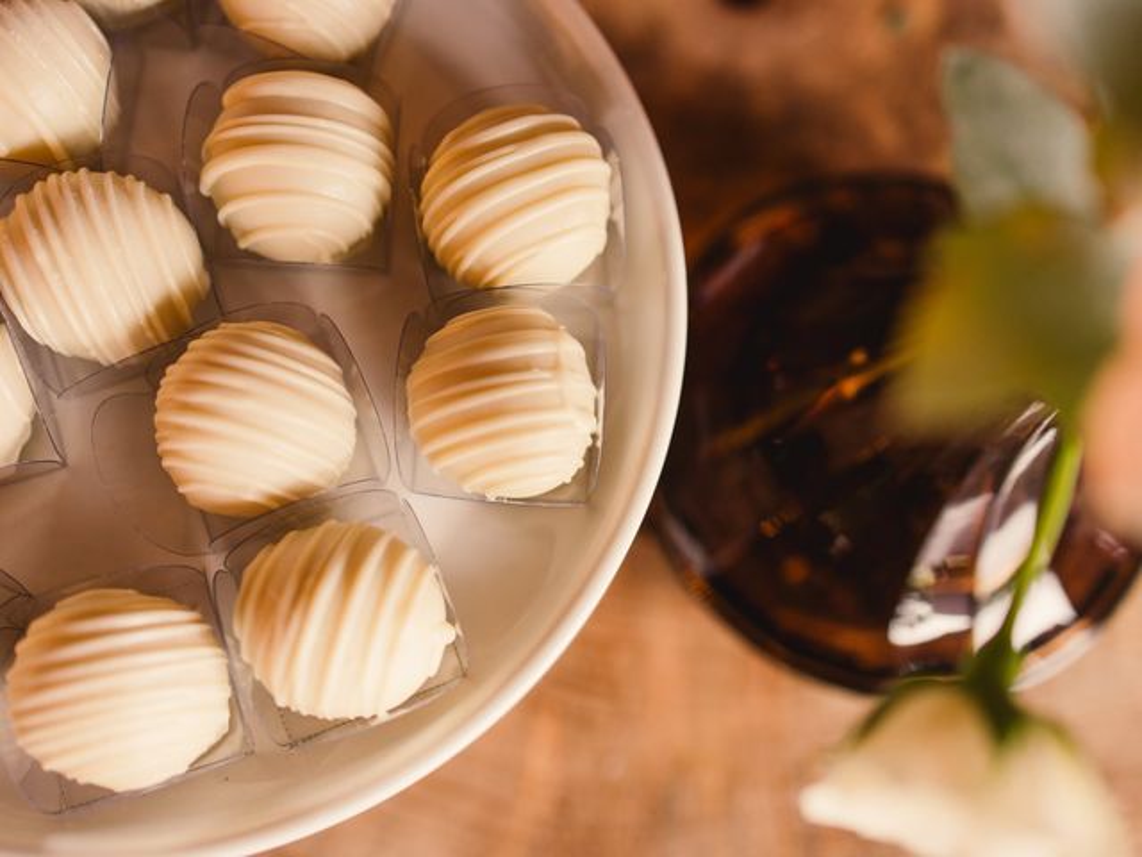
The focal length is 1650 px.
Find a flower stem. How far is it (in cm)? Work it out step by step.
Position in the image: (1034, 565)
Edge pixels: (989, 684), (1076, 434)
Span in the image = √((1076 − 989)² + (684 − 434)²) = 265 px
True span ≈ 3.1 cm
Distance from the camera = focal length × true span ÷ span in the image = 1650 × 3.1 ÷ 265 = 19.3 cm
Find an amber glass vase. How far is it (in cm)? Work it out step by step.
Position in the image: (841, 461)
Edge pixels: (737, 222), (955, 665)
Span in the image = √((955 − 737)² + (665 − 222)²) = 494 px
True span ≈ 8.5 cm
Distance from the camera = focal length × true span ÷ span in the image = 1650 × 8.5 ÷ 494 = 28.4 cm
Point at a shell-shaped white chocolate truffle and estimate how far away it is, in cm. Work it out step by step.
Position in the image: (341, 620)
Edge pixels: (234, 609), (455, 632)
Span in the image = √((455 − 234)² + (632 − 609)²) = 222 px
True span ≈ 3.6 cm
Distance from the camera = focal length × true span ÷ span in the image = 1650 × 3.6 ÷ 222 = 26.8 cm
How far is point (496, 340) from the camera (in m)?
0.27
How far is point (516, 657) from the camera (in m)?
0.28
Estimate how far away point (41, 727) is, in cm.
26.4
